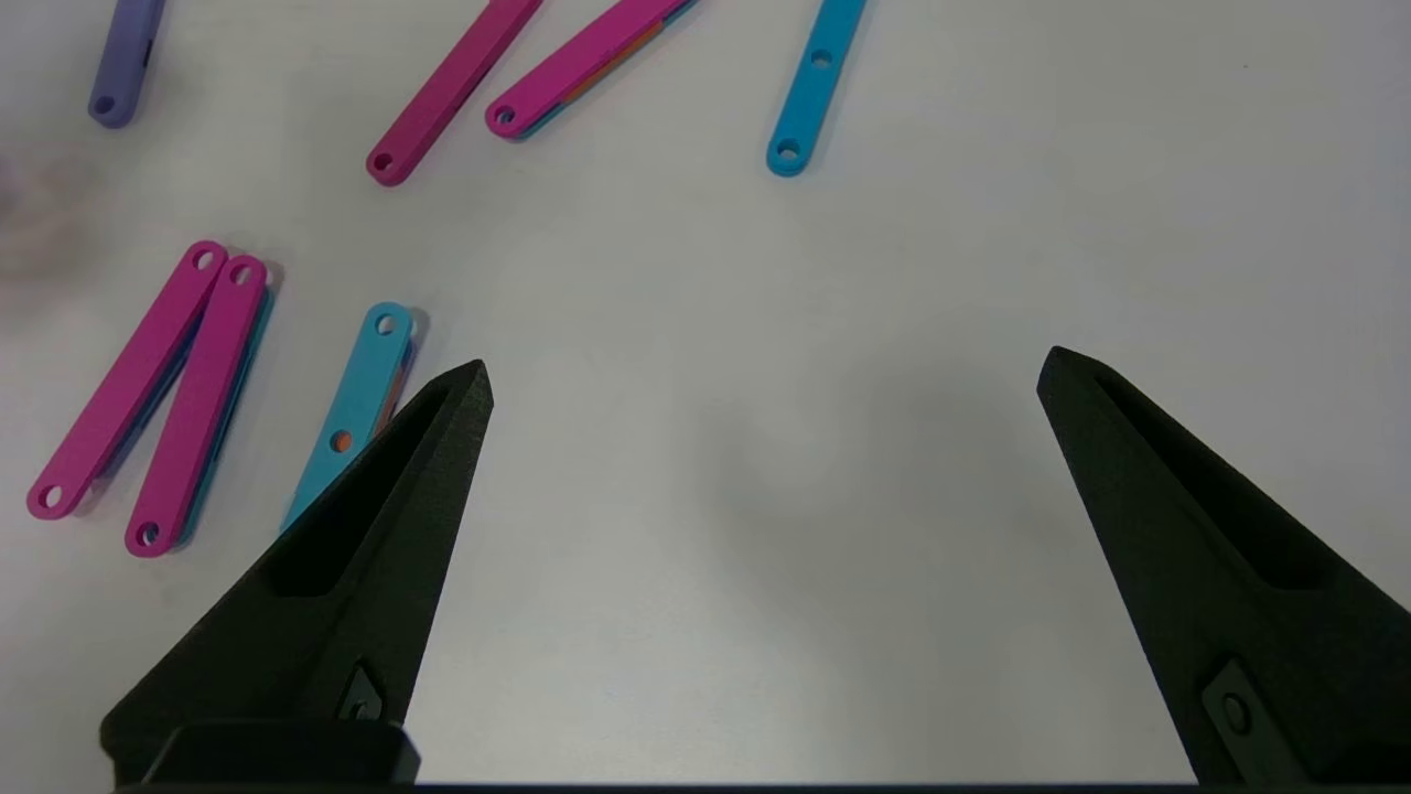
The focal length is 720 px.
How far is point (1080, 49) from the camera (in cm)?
31.8
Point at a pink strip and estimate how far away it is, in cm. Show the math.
Pixel: (119, 398)
Edge pixels: (41, 518), (220, 245)
Size in the image = sqrt((220 - 41)^2 + (518 - 245)^2) = 326 px
Physical size ≈ 12.8 cm
Depth = focal length * physical size / size in the image = 720 * 12.8 / 326 = 28.3 cm
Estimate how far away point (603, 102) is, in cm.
33.0
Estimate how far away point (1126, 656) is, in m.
0.244
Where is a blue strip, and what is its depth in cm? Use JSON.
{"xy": [800, 133], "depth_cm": 30.6}
